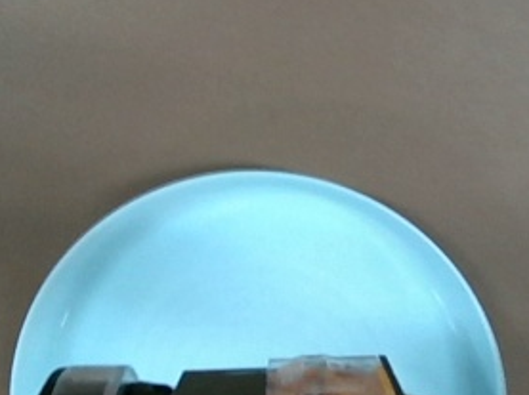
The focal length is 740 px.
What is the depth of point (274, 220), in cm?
28.1
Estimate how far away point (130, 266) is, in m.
0.285
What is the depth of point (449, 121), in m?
0.277
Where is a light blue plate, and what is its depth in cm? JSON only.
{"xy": [239, 266], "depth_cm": 28.4}
